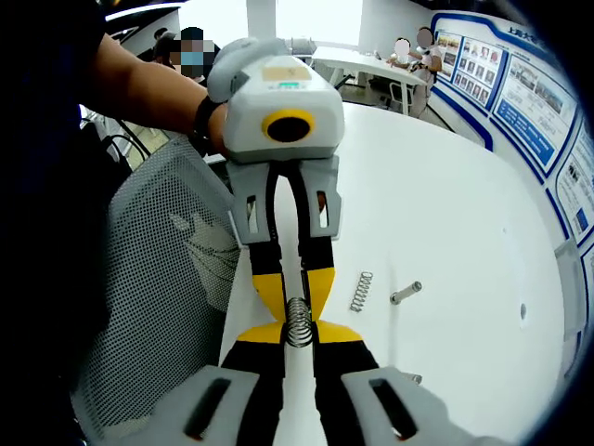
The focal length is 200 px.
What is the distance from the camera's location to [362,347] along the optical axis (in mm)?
70

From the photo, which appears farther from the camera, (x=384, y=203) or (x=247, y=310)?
(x=384, y=203)

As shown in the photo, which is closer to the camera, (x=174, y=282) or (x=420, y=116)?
(x=174, y=282)

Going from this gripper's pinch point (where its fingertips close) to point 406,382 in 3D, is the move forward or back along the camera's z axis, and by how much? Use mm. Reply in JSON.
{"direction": "back", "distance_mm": 80}

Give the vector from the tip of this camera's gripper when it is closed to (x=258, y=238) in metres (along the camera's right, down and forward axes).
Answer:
(-0.033, -0.056, 0.006)

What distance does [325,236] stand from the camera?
0.139 meters

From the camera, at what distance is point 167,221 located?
185 mm

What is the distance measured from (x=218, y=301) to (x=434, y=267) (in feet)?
1.068

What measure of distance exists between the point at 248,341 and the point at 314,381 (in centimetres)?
16.2

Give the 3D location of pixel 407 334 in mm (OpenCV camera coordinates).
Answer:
(138, 136, 200)

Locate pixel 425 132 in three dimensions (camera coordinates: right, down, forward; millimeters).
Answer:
(410, -320, 492)

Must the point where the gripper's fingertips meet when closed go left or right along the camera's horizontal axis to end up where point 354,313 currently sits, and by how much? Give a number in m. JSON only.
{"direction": "right", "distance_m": 0.061}

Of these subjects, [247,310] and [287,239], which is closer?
[247,310]

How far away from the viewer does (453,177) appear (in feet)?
1.233

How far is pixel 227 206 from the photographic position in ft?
0.870

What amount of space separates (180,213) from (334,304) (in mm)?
216

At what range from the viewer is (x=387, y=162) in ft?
1.242

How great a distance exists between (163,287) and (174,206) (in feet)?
0.306

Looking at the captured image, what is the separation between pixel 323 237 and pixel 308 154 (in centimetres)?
5.9

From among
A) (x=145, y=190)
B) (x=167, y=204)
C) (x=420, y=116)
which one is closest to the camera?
(x=145, y=190)

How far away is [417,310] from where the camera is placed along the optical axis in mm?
216

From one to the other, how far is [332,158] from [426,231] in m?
0.244

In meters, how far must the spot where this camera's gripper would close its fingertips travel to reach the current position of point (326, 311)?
0.105

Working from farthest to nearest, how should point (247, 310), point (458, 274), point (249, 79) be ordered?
point (458, 274) > point (247, 310) > point (249, 79)

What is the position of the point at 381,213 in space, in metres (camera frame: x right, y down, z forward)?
(0.133, -0.027, 0.303)

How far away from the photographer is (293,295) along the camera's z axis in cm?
23.1

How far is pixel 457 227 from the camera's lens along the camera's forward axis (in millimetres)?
292
